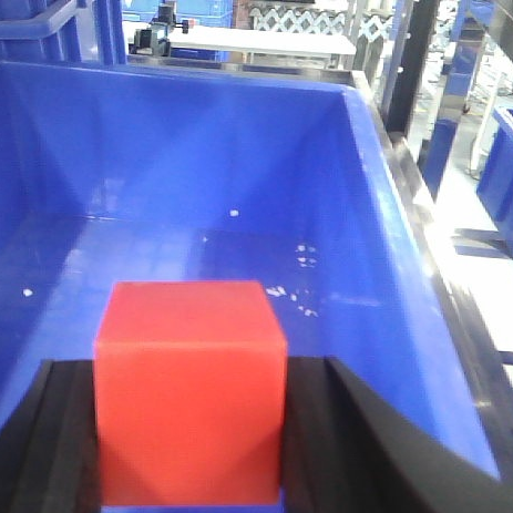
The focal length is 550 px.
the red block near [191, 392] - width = 3 cm
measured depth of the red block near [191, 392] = 10 cm
